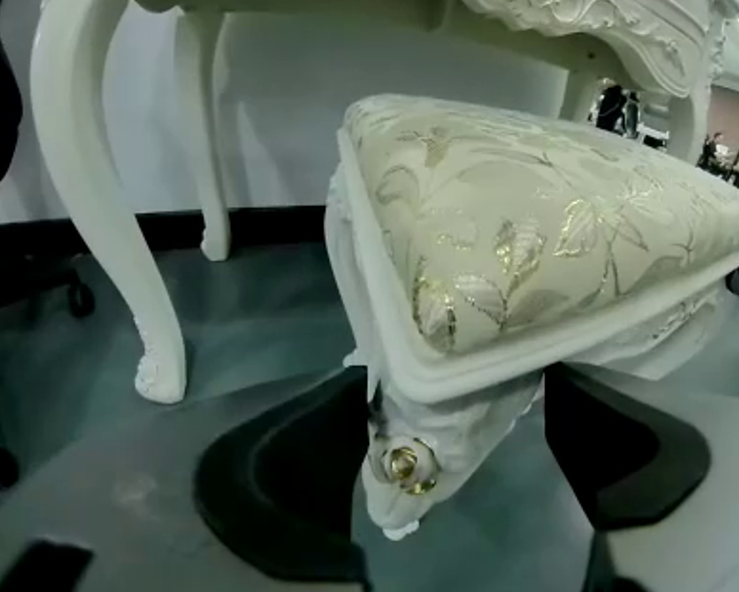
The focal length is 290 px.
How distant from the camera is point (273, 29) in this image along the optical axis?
1.437ft

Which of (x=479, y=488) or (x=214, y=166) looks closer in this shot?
(x=479, y=488)

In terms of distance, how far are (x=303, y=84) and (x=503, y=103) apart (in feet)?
1.630

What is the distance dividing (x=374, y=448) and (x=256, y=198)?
727mm

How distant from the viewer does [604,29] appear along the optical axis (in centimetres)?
16.5

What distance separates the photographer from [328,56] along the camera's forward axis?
48.6cm

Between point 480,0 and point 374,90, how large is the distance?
16.83 inches

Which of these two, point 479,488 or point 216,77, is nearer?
point 479,488

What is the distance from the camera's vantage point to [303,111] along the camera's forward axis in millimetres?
569

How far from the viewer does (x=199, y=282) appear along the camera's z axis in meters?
0.659

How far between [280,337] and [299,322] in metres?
0.048

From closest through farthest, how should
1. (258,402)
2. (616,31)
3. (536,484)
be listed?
1. (258,402)
2. (616,31)
3. (536,484)

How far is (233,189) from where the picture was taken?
0.680 metres

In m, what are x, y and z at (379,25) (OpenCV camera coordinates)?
(-0.017, -0.545, 0.441)

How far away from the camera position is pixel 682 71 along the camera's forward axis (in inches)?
6.57

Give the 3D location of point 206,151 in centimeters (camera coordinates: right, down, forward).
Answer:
(-34.1, -26.6, 52.7)

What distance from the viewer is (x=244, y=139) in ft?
1.972
